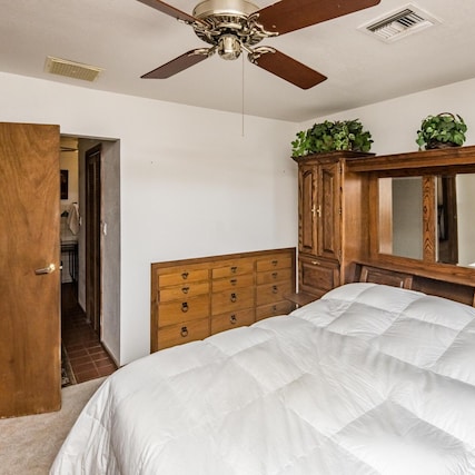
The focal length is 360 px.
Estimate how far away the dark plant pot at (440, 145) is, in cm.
254.1
